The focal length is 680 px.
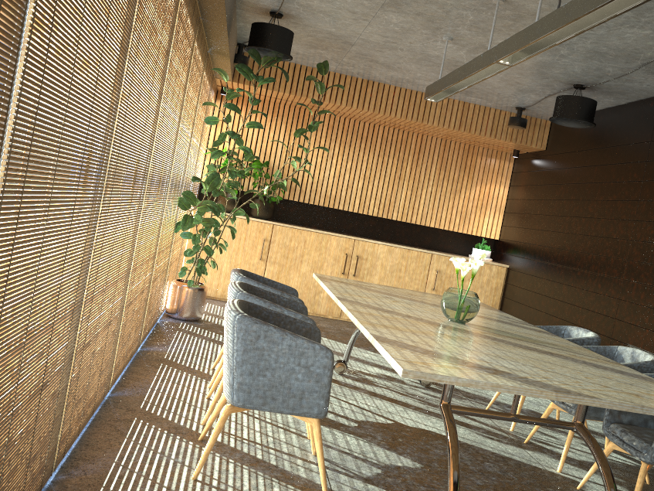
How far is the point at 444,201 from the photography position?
1105 centimetres

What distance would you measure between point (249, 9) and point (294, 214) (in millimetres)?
4238

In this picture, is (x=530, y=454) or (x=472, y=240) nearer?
(x=530, y=454)

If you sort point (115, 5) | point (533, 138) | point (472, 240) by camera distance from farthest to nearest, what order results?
point (472, 240) > point (533, 138) > point (115, 5)

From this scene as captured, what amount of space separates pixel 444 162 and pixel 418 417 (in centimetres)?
601

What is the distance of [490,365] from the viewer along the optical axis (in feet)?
11.7

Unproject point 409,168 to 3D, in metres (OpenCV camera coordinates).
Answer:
(1.32, -1.22, 10.91)

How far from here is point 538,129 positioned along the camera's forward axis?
994 centimetres

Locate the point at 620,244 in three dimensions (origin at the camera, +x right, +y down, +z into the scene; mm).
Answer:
(3305, -8, 7593)

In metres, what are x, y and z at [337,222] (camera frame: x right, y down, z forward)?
(0.18, -0.37, 11.03)

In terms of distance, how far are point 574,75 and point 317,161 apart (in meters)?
4.50

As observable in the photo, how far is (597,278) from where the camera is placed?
313 inches

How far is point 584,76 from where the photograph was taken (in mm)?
7186

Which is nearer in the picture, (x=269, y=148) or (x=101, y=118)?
(x=101, y=118)

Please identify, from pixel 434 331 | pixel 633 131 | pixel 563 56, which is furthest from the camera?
pixel 633 131

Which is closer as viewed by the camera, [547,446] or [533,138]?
[547,446]

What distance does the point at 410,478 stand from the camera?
4.34 m

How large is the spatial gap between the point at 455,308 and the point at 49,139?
3.37 m

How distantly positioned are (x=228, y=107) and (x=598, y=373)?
480 centimetres

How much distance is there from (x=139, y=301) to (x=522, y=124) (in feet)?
19.7

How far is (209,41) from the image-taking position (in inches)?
280

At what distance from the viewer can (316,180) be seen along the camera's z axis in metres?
10.7

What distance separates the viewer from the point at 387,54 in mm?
7945
